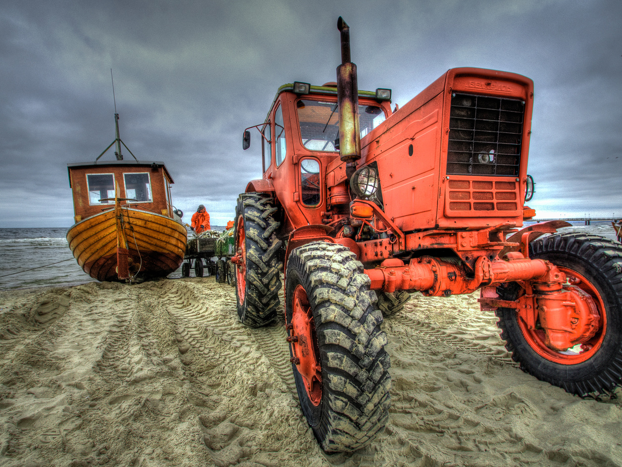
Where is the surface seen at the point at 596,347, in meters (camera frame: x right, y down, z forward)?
(1.96, 0.79, 2.21)

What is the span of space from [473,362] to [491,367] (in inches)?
6.4

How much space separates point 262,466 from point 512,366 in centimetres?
234

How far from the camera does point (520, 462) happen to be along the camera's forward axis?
1.69 m

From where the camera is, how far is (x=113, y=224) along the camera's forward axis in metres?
6.53

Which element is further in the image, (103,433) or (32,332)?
(32,332)

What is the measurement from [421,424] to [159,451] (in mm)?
1593

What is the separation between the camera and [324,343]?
63.4 inches

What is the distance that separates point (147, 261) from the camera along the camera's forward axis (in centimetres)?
749

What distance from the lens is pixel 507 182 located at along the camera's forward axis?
2326mm

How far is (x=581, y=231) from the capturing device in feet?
8.38

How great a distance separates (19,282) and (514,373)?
459 inches

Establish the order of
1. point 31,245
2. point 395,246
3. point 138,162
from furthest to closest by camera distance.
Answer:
point 31,245 → point 138,162 → point 395,246

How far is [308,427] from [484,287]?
1686 millimetres

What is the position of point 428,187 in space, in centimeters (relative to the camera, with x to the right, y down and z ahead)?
(79, -31, 216)

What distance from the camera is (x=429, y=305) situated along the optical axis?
492cm

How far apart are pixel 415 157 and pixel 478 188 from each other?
477 millimetres

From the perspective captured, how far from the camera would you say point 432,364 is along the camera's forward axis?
2880 mm

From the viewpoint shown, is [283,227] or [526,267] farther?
[283,227]

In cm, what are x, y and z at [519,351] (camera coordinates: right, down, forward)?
(173, 98, 264)

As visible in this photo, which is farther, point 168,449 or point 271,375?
point 271,375

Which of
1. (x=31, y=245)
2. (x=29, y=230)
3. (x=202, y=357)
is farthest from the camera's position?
(x=29, y=230)

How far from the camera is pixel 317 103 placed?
3778 mm
